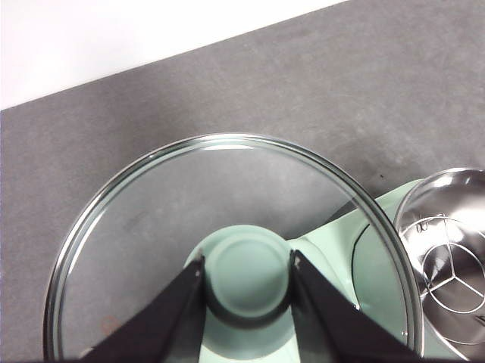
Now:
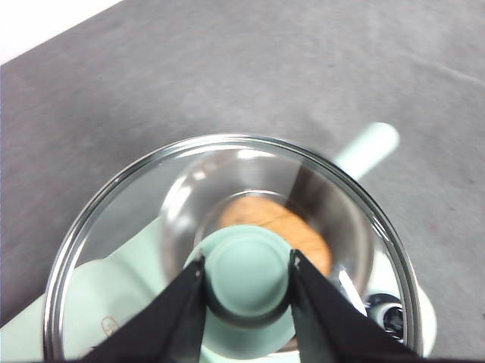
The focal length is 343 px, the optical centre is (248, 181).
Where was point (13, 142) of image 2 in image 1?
[204, 116]
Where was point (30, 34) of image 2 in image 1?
[234, 25]
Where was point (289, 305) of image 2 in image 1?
moved
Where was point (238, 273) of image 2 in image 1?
moved
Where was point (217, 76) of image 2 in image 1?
[389, 99]
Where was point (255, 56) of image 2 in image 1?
[427, 89]
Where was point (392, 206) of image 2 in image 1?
out of view
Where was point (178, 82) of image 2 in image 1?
[352, 97]
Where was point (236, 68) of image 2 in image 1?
[408, 96]
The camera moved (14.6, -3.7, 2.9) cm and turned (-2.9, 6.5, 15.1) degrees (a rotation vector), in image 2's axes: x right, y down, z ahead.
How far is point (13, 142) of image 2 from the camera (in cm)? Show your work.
Match in image 1: (204, 116)
Lens distortion: small
Corrected for the turn = (204, 116) rotated by (2.9, -6.5, -15.1) degrees = (145, 116)
Disparity in x = 145 - 13 = 132 px
Pixels from centre = 145 - 248 = -103 px
Depth = (focal length * move right - pixels from centre * move ahead) / disparity = (343 * 14.6 - (-103) * 2.9) / 132 = (5007.8 - (-298.7)) / 132 = 5306.5 / 132 = 40.2 cm
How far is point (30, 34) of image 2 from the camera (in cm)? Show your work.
Match in image 1: (234, 25)
Lens distortion: small
Corrected for the turn = (234, 25) rotated by (2.9, -6.5, -15.1) degrees = (150, 15)
Disparity in x = 150 - 30 = 120 px
Pixels from centre = 150 - 248 = -98 px
Depth = (focal length * move right - pixels from centre * move ahead) / disparity = (343 * 14.6 - (-98) * 2.9) / 120 = (5007.8 - (-284.2)) / 120 = 5292 / 120 = 44.1 cm
